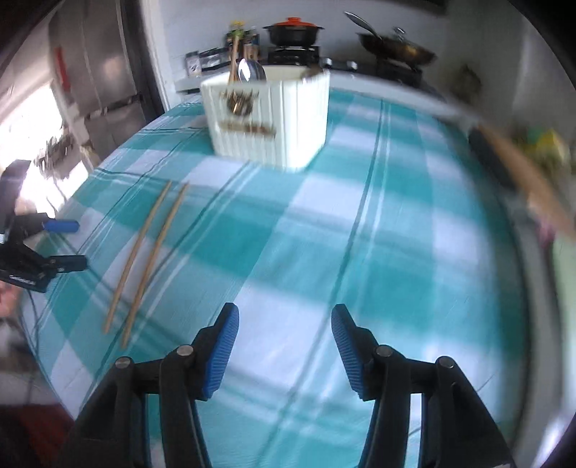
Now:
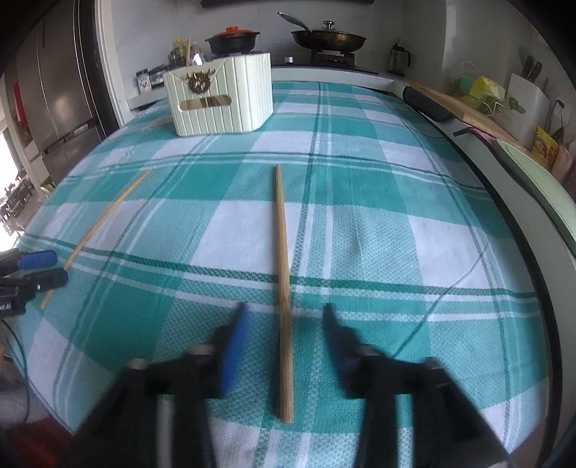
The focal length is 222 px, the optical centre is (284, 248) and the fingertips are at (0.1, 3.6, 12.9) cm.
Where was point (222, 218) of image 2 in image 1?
[243, 306]
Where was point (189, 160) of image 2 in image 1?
[220, 201]
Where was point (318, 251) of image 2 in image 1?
[324, 372]
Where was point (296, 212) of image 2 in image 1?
[316, 320]
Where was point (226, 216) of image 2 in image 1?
[247, 305]
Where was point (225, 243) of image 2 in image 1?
[242, 339]
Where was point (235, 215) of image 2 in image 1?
[256, 306]
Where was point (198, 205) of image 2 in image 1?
[222, 279]
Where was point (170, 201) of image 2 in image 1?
[193, 262]
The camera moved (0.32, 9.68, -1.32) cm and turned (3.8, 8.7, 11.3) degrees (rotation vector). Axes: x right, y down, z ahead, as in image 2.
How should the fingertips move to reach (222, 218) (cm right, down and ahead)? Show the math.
Same point in image 1: (243, 306)
Lens distortion: small
Without the rotation = (243, 306) rotated by (-3.8, -8.7, -11.3) degrees = (220, 335)
Shift in y = 335 - 218 = 117 px
Pixels from centre = 335 - 248 = 87 px
Depth = (focal length · move down - pixels from centre · move ahead) / shift = (222 · 9.68 - 87 · (-1.32)) / 117 = (2148.96 - (-114.84)) / 117 = 2263.8 / 117 = 19.3 cm
Right of the camera ≈ -5.6 cm
Down from the camera ≈ -2.7 cm
Offset = (right, down, depth) - fingertips = (-5.6, -2.7, 19.3) - (0.1, 3.6, 12.9) = (-5.7, -6.3, 6.4) cm
Is that point where the fingertips would close? no
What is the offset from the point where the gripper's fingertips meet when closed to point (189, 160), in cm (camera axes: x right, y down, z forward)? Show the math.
Same point in image 1: (220, 201)
Lens distortion: too large to triangulate
Estimated depth ≈ 25.8 cm
Right of the camera ≈ -12.6 cm
Down from the camera ≈ -11.7 cm
Offset = (right, down, depth) - fingertips = (-12.6, -11.7, 25.8) - (0.1, 3.6, 12.9) = (-12.7, -15.3, 12.9) cm
Is that point where the fingertips would close? no
